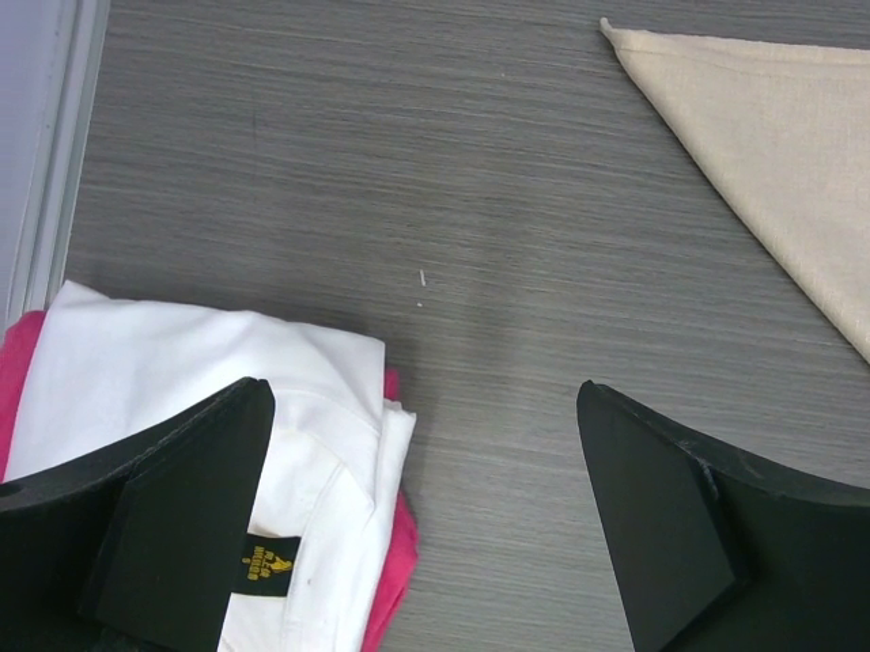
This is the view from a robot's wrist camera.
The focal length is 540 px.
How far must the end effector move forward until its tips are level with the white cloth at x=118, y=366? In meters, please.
0.098
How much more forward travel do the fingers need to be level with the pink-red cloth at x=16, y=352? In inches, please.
4.5
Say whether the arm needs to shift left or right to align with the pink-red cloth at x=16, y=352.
left
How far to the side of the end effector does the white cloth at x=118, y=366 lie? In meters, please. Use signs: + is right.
-0.178
